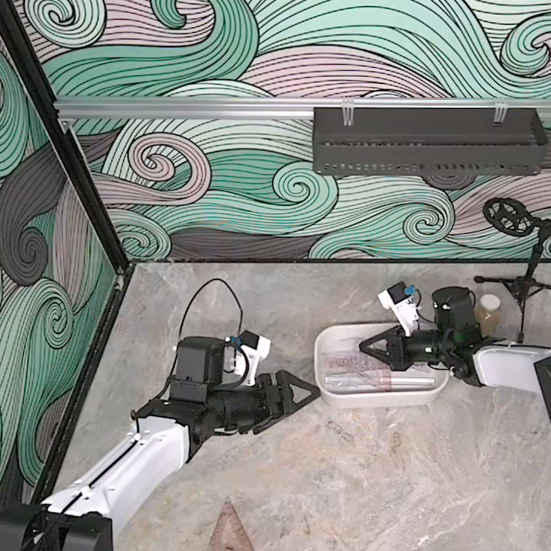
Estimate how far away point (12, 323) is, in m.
0.883
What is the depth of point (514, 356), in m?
0.706
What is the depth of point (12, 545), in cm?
42.5
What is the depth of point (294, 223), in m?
1.176
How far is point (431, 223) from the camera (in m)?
1.212
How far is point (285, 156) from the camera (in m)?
1.083
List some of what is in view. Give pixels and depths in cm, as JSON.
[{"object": "black tripod microphone stand", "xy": [514, 218], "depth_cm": 98.0}, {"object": "pink small triangle ruler", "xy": [230, 535], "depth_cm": 84.6}]
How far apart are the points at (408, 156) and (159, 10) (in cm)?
46.8
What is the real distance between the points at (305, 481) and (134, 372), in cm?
41.3
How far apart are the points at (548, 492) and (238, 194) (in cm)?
84.2
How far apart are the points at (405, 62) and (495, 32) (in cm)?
15.4
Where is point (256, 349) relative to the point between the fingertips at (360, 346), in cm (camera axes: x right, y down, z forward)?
-16.4, -0.8, -17.1
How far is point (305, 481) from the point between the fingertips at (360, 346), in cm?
25.8
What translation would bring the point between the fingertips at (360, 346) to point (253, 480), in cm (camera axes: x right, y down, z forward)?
-18.5, 22.3, -8.4
